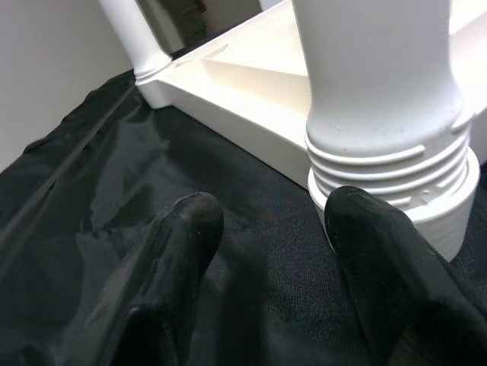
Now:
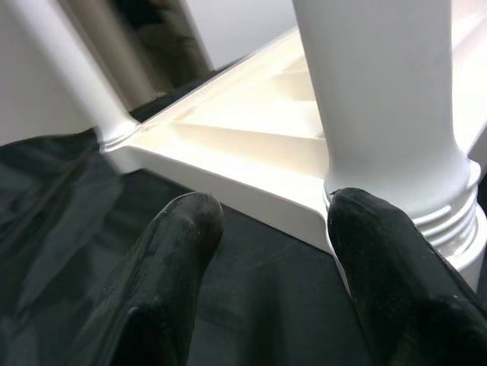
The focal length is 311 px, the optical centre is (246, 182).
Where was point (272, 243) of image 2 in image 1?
hidden
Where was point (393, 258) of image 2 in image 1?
on the gripper
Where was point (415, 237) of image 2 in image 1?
on the gripper
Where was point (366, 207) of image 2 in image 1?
on the gripper
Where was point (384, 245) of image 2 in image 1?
on the gripper
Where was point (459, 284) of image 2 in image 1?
on the gripper
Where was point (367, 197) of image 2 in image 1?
on the gripper
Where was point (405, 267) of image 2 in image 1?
on the gripper
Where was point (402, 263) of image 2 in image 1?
on the gripper
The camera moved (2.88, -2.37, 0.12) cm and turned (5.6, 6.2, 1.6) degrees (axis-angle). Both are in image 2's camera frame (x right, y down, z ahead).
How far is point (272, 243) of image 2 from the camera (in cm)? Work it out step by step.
Same point in image 1: hidden, so can't triangulate
Estimated depth ≈ 19.8 cm
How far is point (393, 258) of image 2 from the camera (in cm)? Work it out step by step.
Same point in image 1: it moves with the camera, so can't triangulate
Estimated depth ≈ 6.5 cm
